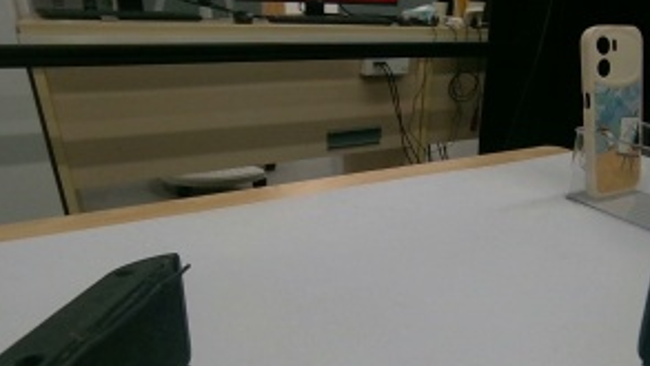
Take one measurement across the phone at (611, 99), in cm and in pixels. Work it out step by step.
Actual size ~ 16.5 cm
Endpoints: (611, 25), (611, 194)
Size in pixels = 194 - 25 = 169 px
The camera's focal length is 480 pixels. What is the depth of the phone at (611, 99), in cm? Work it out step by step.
Depth = focal length * actual size / size in pixels = 480 * 16.5 / 169 = 46.9 cm
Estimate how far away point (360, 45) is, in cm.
121.6
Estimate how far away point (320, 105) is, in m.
1.59
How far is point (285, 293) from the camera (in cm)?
32.4
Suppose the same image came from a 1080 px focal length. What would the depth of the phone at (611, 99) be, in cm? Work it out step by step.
Depth = focal length * actual size / size in pixels = 1080 * 16.5 / 169 = 105.4 cm
